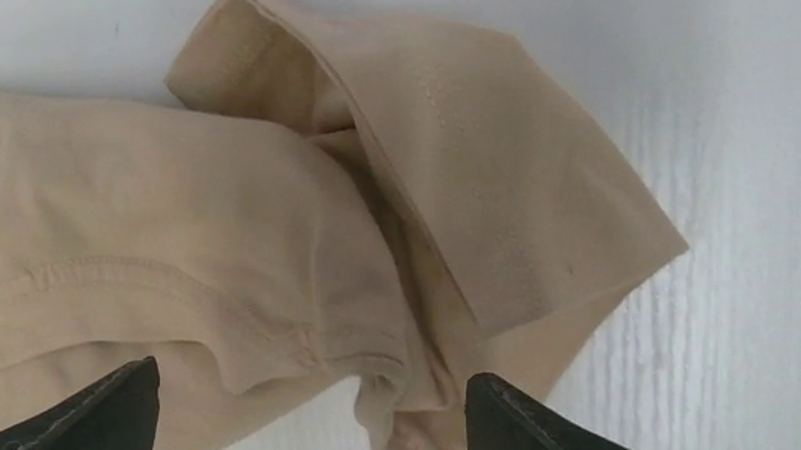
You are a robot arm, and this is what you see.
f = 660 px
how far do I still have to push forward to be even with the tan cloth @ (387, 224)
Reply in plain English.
In the pointing direction, the distance still to close between the jaws and the tan cloth @ (387, 224) is 5.9 centimetres.

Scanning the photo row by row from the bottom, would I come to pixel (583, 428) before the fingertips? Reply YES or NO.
YES.

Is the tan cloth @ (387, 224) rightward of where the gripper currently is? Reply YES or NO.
YES

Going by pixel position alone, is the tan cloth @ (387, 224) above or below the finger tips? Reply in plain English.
The tan cloth @ (387, 224) appears above the finger tips in the picture.

